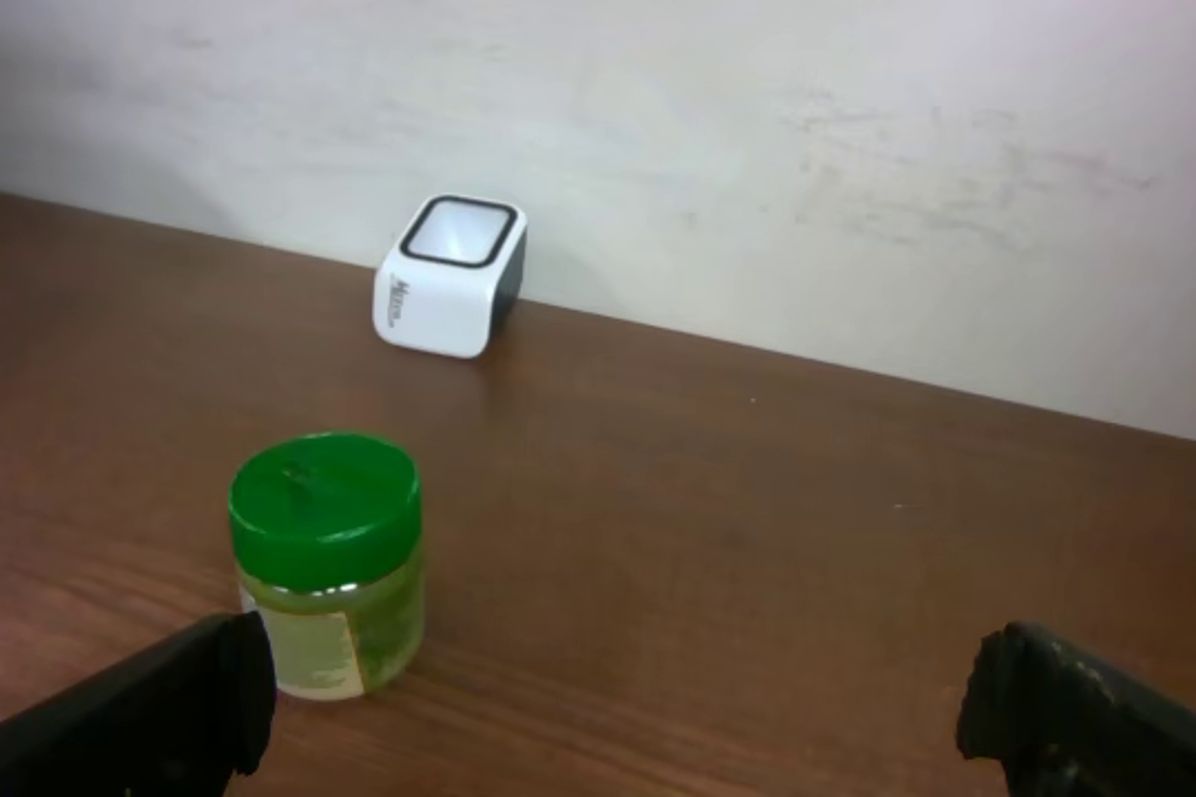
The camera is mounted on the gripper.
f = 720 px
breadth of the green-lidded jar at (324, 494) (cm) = 6.1
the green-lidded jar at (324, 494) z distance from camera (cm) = 25.5
